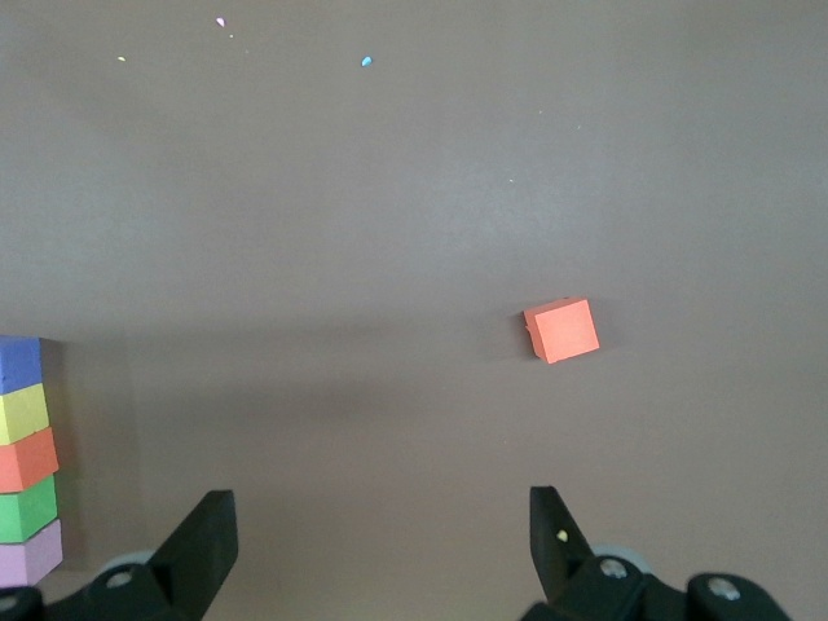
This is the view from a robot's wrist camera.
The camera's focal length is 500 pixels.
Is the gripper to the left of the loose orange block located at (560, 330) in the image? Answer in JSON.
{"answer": true}
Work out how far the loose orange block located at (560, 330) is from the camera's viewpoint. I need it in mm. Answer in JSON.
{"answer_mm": 568}
